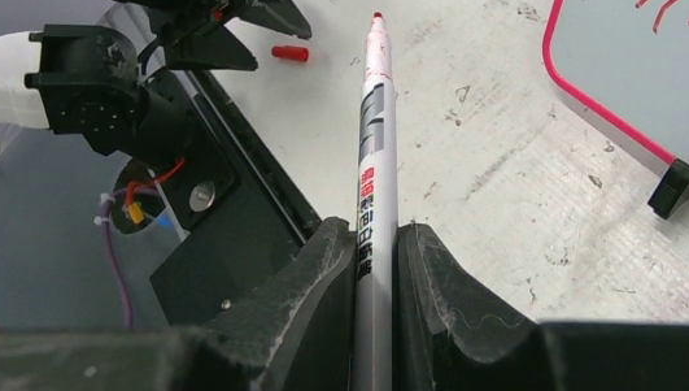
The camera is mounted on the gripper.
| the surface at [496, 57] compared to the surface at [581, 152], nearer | The surface at [581, 152] |
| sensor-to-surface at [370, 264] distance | 0.12 m |
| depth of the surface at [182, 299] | 0.49 m |
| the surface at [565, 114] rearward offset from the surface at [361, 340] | 0.26 m |
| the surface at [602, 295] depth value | 0.32 m |
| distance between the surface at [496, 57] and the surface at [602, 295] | 0.19 m |
